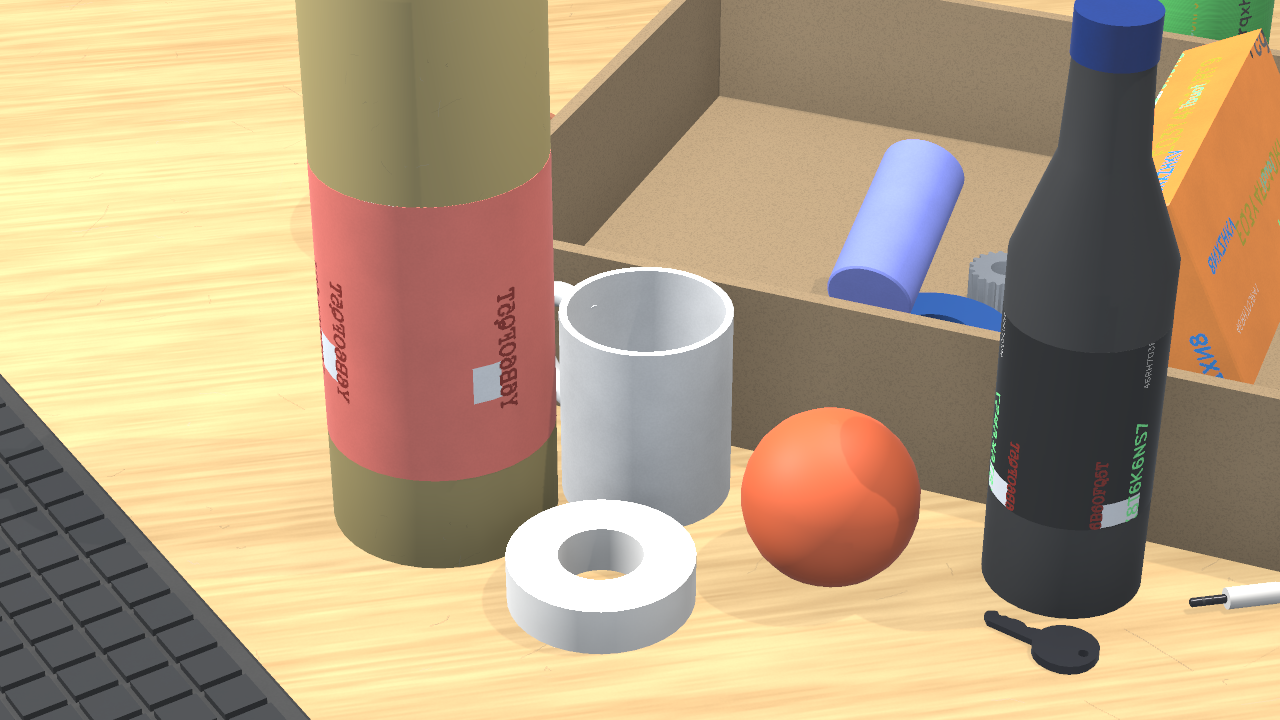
Q1. Is the mug at (646, 399) more distant from the camera than 200 cm? Answer yes or no.
A1. No

Q2. Which lies at the greater depth: the cylinder at (898, 227) or the bottle at (1085, 337)?
A2. Of the cylinder at (898, 227) and the bottle at (1085, 337), the one farther from the camera is the cylinder.

Q3. Estimate the distance between the camera and the spot at (1246, 399).
A3. The image puts the spot at (1246, 399) at a depth of 95.3 cm.

Q4. Give me the depth of the box at (1223, 203).
A4. Measured from the camera, the box at (1223, 203) is 107.5 cm away.

Q5. So how far is the mug at (646, 399) from the box at (1223, 203)?
A5. The mug at (646, 399) and the box at (1223, 203) are 27.0 cm apart.

Q6. Depth estimate for the spot at (727, 380), please.
A6. From the viewpoint of this photo, the spot at (727, 380) is 99.5 cm away.

Q7. Tell me if the spot at (104, 693) is farther away than the spot at (657, 7). Answer yes or no.
A7. No

